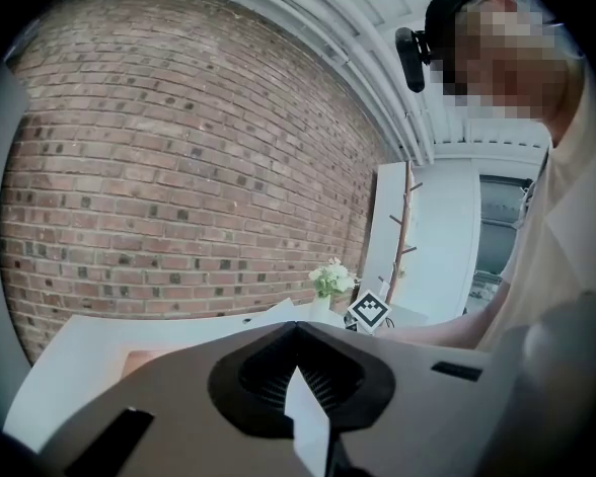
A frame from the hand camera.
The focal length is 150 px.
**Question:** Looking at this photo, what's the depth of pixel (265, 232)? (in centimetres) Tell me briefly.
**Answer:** The z-distance from the camera to pixel (265, 232) is 69.4 cm.

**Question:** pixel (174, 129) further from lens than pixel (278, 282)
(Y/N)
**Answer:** N

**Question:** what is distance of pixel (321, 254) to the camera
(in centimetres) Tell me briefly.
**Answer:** In camera coordinates, pixel (321, 254) has a depth of 96.7 cm.

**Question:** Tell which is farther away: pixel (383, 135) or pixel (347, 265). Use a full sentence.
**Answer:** Between pixel (383, 135) and pixel (347, 265), the one lying at greater depth is pixel (383, 135).

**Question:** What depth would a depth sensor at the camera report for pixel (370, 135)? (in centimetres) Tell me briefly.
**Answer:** The scene depth at pixel (370, 135) is 126.4 cm.

